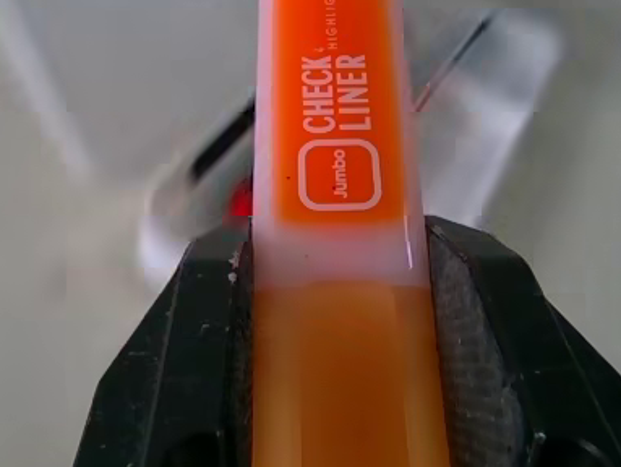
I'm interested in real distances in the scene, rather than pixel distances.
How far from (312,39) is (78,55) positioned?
8.0 cm

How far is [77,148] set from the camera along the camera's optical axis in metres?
0.164

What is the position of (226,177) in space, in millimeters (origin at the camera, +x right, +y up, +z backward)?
(-28, 18, -206)

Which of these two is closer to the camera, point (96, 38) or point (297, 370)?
point (297, 370)

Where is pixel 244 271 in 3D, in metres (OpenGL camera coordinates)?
(-0.009, -0.005, -0.085)

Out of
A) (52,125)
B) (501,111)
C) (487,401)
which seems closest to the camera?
(487,401)

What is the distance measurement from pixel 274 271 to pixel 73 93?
3.85 inches

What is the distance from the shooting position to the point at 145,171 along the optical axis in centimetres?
18.3

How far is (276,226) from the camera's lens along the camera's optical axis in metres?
0.097

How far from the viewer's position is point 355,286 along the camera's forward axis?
0.092 m

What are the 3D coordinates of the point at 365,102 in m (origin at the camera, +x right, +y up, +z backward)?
(0.009, 0.022, -0.107)

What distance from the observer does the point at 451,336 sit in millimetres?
84

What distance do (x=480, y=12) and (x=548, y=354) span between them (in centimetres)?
26.0

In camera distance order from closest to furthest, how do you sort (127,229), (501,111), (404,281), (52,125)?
(404,281), (52,125), (127,229), (501,111)

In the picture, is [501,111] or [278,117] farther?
[501,111]

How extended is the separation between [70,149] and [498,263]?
0.400ft

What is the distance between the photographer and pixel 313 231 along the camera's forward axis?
0.096 meters

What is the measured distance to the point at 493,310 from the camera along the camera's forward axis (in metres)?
0.072

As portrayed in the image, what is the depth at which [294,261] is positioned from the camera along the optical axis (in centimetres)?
9.4

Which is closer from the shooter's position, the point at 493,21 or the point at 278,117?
the point at 278,117

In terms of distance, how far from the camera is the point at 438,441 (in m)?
0.084

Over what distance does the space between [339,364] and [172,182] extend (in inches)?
4.85

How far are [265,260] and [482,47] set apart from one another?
0.230 m
